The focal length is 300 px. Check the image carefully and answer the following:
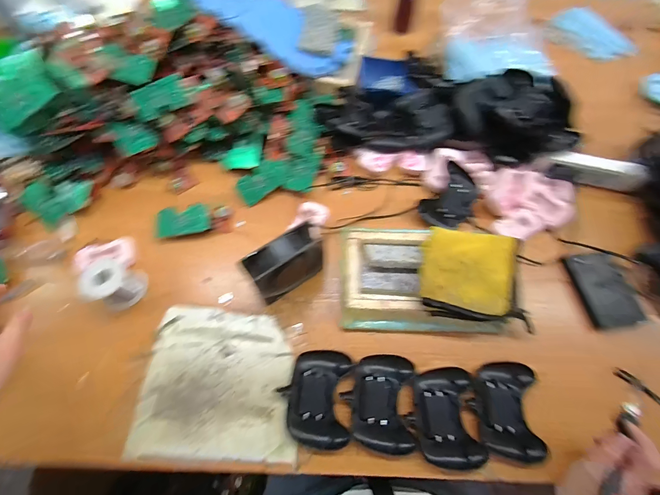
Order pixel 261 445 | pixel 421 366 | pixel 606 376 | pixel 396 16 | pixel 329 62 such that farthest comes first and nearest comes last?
pixel 396 16
pixel 329 62
pixel 606 376
pixel 421 366
pixel 261 445

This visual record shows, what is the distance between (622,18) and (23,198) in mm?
1593

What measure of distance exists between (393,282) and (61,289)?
0.52m

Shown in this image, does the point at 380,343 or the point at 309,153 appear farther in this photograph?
the point at 309,153

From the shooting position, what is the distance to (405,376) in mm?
441

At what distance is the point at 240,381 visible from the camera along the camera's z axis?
0.44 metres

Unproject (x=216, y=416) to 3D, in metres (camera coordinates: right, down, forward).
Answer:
(-0.160, 0.239, 0.423)

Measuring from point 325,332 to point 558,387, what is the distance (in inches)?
17.80

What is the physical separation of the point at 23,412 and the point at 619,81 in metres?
1.49

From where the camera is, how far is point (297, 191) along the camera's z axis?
1.887ft

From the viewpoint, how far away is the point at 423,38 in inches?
31.50

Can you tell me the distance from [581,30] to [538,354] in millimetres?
932

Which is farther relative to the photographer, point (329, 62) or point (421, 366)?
point (329, 62)

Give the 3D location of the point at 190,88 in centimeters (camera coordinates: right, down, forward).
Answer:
(-25.4, -29.0, 54.6)

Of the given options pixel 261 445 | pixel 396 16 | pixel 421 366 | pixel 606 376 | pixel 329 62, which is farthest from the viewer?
pixel 396 16

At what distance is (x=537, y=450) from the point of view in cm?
40.0

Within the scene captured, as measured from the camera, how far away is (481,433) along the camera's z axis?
41.7cm

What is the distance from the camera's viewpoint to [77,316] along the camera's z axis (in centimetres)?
47.3

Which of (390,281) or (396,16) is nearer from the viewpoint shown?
(390,281)

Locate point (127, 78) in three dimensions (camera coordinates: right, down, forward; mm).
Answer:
(-353, -293, 522)

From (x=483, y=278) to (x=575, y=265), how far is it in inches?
7.68

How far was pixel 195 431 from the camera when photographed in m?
0.41

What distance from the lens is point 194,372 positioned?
0.45 metres
